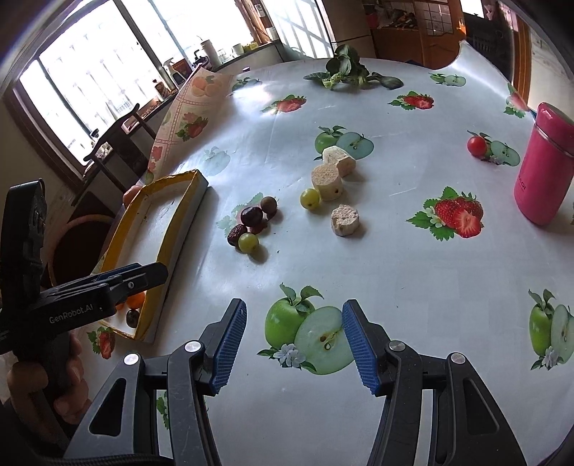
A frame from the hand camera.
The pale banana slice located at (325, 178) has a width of 0.032 metres.
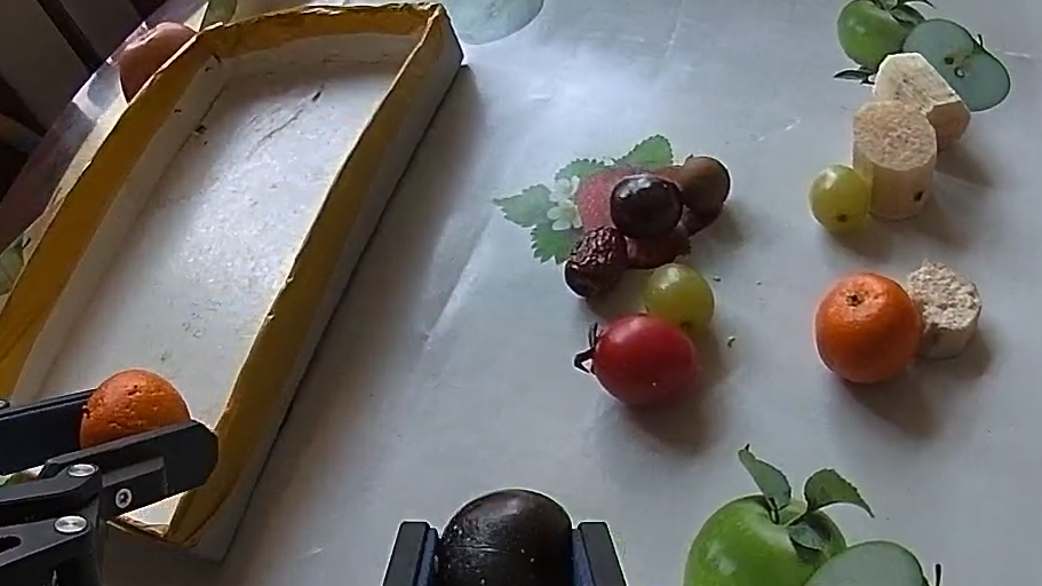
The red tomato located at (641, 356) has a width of 0.033 metres.
